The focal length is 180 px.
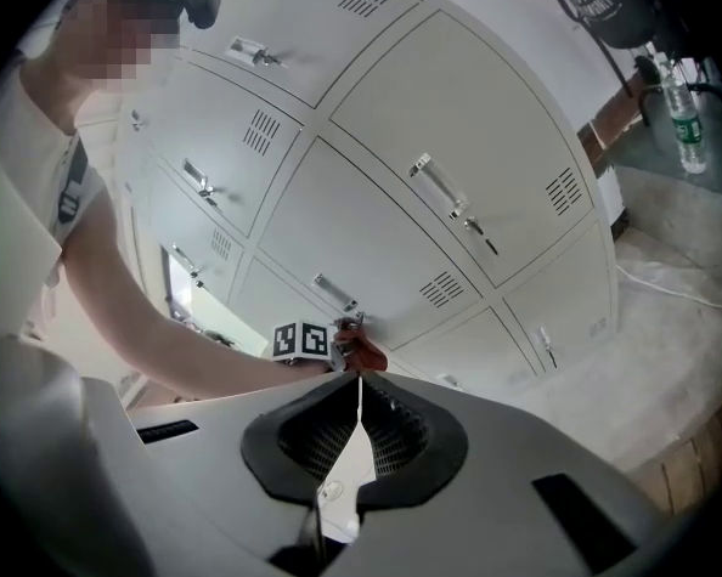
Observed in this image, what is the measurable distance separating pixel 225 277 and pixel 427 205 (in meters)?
0.526

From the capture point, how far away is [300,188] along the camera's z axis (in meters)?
0.285

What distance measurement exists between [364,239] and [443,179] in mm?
157

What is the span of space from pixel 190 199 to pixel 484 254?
2.198ft

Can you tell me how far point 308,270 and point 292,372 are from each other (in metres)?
0.201

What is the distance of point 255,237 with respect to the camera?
35.5 centimetres

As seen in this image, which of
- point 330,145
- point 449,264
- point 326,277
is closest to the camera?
point 330,145

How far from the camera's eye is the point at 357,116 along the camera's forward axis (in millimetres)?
207

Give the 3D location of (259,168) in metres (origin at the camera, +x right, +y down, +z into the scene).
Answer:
(-0.187, -0.223, 0.276)

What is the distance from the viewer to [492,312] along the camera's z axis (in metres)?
0.322

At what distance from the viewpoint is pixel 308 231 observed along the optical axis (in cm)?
32.5

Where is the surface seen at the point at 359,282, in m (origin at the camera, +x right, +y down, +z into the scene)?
(-0.003, -0.012, 0.359)

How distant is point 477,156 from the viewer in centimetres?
20.0

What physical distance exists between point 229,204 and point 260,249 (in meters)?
0.125

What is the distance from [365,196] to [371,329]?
286 mm

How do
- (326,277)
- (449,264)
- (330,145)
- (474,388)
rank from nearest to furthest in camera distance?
(330,145)
(449,264)
(326,277)
(474,388)

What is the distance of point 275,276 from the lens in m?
0.399

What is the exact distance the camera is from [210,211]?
1.135 feet

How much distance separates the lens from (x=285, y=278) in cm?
39.7

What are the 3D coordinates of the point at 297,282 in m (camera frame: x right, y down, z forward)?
(-0.142, -0.013, 0.396)

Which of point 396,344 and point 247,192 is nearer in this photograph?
point 247,192
